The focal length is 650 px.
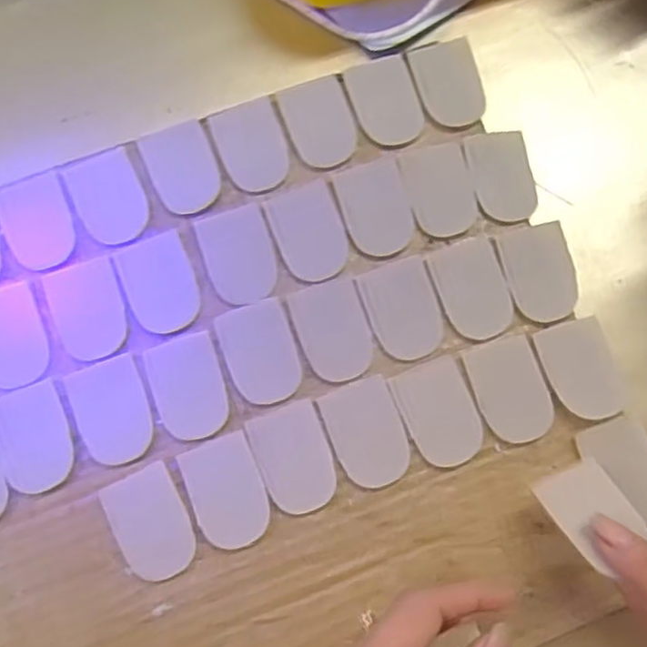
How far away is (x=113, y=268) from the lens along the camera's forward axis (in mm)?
312

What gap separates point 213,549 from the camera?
0.943 feet

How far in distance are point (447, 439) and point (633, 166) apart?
0.17m

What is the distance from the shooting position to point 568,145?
0.34 metres

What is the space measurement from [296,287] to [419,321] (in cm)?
6.1

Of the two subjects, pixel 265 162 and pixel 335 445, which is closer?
pixel 335 445

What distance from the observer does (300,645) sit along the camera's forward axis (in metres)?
0.28

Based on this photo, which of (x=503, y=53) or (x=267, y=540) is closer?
(x=267, y=540)

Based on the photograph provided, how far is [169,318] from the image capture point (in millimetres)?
309

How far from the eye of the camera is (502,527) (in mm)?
292

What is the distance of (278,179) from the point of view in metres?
0.33

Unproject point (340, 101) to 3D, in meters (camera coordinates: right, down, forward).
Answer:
(0.009, -0.113, 0.333)

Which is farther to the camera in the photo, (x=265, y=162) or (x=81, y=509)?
(x=265, y=162)

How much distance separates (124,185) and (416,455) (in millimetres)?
190

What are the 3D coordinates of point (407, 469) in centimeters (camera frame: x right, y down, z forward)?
(3.8, 6.6, 29.5)

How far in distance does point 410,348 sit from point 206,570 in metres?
0.14

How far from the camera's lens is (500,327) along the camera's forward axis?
309 millimetres

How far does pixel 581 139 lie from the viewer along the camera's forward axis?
339 mm

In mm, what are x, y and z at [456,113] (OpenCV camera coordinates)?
(68, -107, 334)

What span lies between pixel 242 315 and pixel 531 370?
0.14 meters

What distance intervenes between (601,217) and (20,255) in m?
0.28
